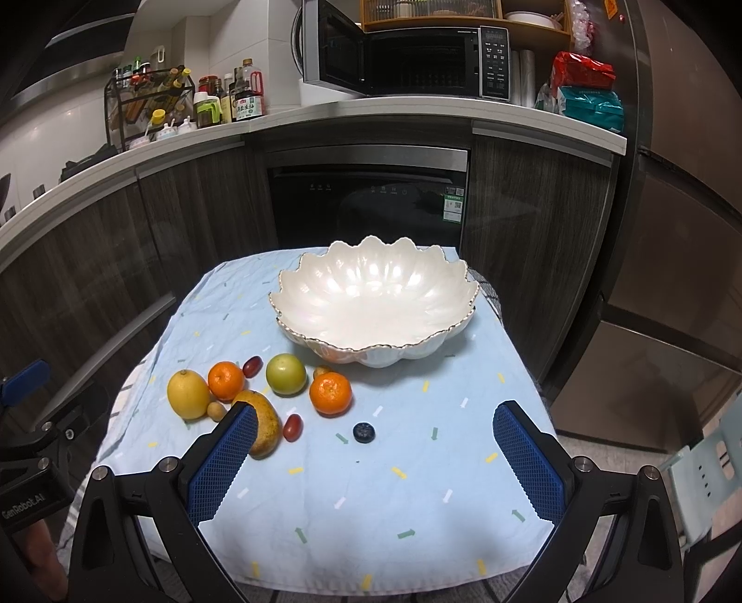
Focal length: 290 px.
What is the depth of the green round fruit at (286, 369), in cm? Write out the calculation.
Actual span ~ 4.7 cm
Opposite edges: (286, 353), (286, 395)
Apparent span = 395 - 353 = 42 px
Distance from the camera = focal length * actual span / apparent span = 290 * 4.7 / 42 = 32.5 cm
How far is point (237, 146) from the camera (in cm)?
64.4
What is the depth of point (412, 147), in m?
0.546
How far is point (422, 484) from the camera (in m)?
0.226
